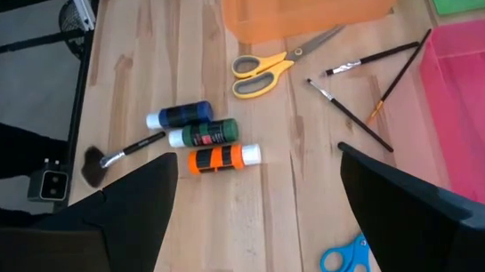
Right or left — which way should the gripper go to back away from the blue scissors?
a: left b: right
a

If the robot picked up the cylindrical orange bottle, would it need to carry it left or right to reach the blue scissors?
a: right b: left
a

Moving the gripper 600 mm ahead, are its fingertips carried past the cylindrical orange bottle?
a: No b: Yes
b

